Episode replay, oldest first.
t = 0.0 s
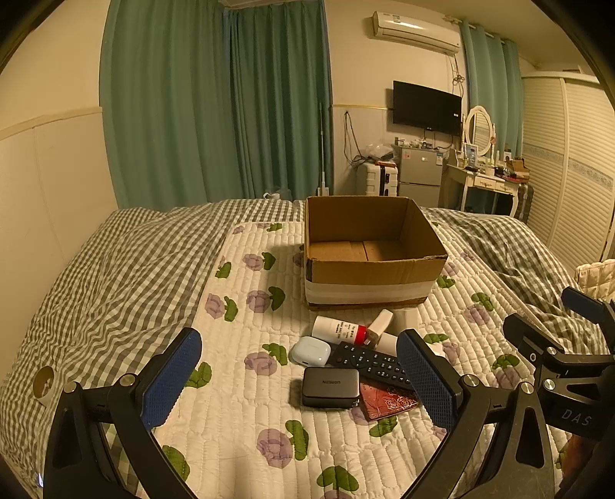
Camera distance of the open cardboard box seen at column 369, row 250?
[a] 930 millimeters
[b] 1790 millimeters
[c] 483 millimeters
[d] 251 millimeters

[c] 483 millimeters

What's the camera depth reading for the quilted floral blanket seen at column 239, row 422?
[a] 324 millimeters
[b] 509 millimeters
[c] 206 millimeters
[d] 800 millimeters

[c] 206 millimeters

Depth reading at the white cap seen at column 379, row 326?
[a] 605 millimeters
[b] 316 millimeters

[b] 316 millimeters

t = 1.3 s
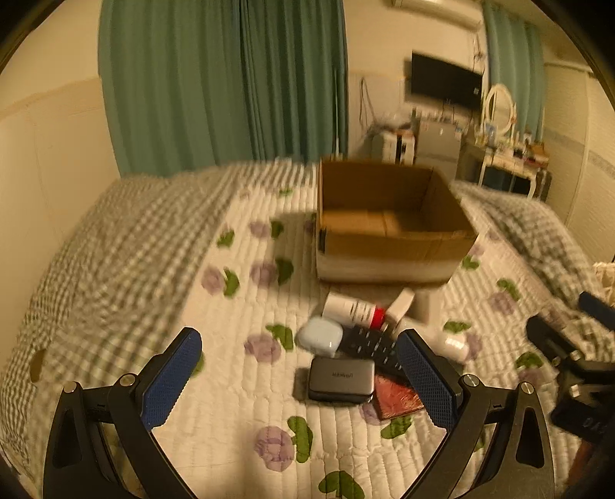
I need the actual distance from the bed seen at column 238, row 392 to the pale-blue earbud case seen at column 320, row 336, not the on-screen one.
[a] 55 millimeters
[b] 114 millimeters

[b] 114 millimeters

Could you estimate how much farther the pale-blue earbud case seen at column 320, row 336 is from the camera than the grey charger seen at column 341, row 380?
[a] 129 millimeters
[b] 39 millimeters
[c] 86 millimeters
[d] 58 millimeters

[d] 58 millimeters

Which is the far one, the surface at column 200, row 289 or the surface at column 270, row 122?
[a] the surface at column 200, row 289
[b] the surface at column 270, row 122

[b] the surface at column 270, row 122

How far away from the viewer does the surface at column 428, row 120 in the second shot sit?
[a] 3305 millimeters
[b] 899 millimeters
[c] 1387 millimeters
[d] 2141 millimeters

[c] 1387 millimeters

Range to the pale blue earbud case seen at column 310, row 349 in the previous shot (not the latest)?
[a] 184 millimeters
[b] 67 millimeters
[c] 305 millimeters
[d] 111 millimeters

[c] 305 millimeters

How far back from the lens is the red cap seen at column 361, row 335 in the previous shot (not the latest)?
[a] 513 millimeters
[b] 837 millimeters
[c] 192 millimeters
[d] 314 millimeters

[d] 314 millimeters

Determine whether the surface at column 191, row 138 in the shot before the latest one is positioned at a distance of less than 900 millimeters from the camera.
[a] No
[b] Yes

[a] No

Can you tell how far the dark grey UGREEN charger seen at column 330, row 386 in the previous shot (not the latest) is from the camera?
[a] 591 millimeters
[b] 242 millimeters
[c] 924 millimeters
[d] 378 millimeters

[b] 242 millimeters

